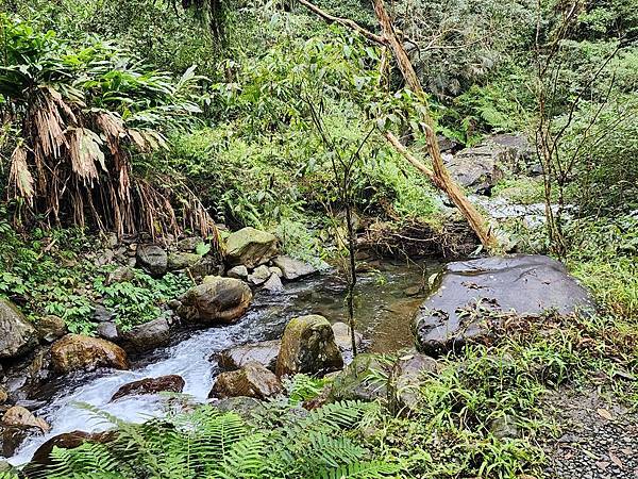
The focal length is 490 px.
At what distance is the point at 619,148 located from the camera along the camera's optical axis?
5480mm

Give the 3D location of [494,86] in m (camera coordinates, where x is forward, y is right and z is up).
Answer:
(14.38, 5.18, 4.49)

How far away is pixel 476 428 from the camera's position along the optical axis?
2.56 meters

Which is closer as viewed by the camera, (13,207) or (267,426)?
(267,426)

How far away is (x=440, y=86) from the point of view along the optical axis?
16250 millimetres

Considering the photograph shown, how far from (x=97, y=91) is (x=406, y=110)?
16.9 ft

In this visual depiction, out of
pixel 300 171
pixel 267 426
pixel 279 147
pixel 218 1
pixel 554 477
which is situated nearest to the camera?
pixel 554 477

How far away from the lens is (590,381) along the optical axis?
293cm

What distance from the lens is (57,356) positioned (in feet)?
16.9

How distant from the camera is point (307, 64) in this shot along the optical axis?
3510mm

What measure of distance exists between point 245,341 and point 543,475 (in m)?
4.21

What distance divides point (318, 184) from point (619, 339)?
320 centimetres

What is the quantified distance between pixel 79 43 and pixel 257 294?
490 cm

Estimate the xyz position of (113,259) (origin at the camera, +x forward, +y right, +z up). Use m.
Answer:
(6.75, -2.84, -0.27)

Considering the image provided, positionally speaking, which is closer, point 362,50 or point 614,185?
point 362,50

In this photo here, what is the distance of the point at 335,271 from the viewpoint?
8.20 m

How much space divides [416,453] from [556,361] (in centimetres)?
118

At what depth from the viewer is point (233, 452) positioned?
2.05 metres

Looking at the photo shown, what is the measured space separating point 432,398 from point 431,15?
1398cm

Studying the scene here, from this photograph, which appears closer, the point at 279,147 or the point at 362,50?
the point at 362,50

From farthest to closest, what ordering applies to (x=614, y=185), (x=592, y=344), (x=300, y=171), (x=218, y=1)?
1. (x=218, y=1)
2. (x=614, y=185)
3. (x=300, y=171)
4. (x=592, y=344)

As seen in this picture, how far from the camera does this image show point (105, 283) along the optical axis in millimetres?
6344

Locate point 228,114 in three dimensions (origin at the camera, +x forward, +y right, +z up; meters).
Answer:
(9.96, -1.85, 2.55)
